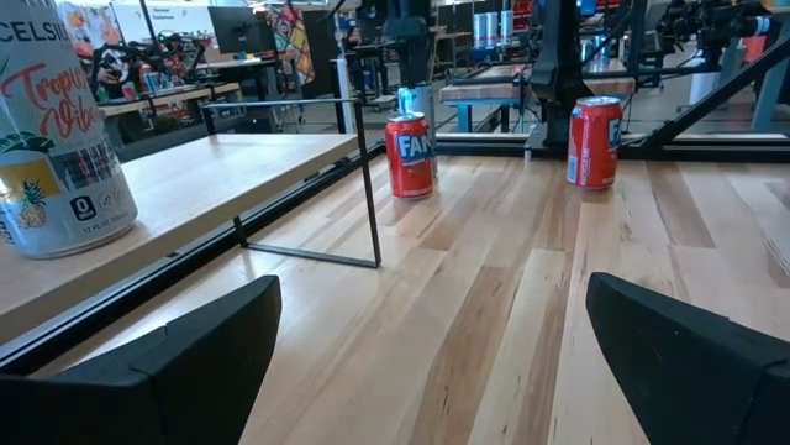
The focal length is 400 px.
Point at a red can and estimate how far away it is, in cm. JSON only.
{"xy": [596, 118], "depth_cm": 53.3}
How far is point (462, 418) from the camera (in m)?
0.26
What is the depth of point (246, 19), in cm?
351.8
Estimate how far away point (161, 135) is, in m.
3.10
